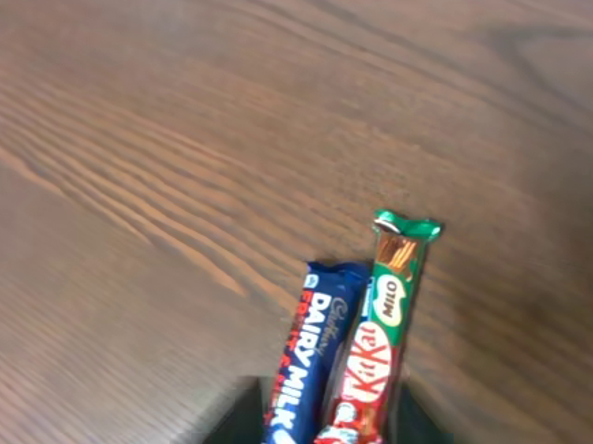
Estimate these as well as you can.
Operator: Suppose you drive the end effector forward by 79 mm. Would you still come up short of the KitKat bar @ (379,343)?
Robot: Yes.
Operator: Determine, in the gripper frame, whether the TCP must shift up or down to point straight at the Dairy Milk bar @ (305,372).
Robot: It's down.
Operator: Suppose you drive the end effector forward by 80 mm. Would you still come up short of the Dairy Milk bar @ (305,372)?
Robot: Yes.
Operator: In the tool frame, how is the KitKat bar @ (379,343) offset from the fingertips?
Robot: Move the gripper 29 mm right, 81 mm down and 119 mm forward.
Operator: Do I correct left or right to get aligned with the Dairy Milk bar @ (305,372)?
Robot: Hmm, left.
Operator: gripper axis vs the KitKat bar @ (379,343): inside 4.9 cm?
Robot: No.
